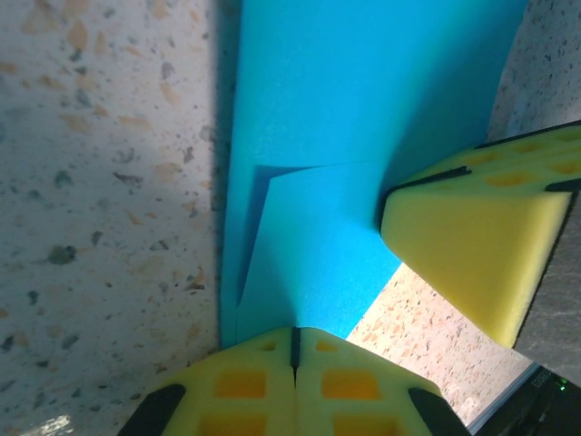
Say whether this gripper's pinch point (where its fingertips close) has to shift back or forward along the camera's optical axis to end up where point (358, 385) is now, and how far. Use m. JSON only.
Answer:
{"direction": "back", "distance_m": 0.026}

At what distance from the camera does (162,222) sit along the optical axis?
0.206 feet

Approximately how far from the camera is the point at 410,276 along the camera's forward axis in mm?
121

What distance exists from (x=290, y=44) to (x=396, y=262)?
7.2cm

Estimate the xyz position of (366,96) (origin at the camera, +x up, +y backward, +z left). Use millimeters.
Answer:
(27, -80, -17)

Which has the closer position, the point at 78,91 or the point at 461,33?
the point at 78,91

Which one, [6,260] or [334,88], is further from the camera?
[334,88]

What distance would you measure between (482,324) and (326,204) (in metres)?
0.043

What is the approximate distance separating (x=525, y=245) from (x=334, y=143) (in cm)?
4.3

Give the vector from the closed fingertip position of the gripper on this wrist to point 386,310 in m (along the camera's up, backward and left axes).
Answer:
(0.003, -0.026, -0.031)

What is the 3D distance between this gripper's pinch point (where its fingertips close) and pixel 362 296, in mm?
26

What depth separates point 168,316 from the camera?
70mm

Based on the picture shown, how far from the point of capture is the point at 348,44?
0.235 feet

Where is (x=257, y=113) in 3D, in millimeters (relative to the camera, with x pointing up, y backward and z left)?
(19, -65, 6)

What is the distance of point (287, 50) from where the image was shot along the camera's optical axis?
2.54 inches

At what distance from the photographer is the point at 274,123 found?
0.223 ft

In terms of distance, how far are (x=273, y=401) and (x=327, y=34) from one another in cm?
6.7

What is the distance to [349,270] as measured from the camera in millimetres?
97

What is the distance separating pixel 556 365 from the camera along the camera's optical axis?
0.073 m

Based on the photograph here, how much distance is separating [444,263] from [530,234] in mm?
20

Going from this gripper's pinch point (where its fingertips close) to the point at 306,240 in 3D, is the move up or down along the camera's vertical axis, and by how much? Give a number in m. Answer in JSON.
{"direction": "up", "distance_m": 0.029}

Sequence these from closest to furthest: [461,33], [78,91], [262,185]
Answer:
[78,91] → [262,185] → [461,33]

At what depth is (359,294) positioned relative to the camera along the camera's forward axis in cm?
10.4

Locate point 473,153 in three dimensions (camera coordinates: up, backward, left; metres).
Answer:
(0.019, -0.104, -0.054)

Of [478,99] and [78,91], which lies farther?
[478,99]

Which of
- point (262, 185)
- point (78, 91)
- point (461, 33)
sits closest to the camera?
point (78, 91)
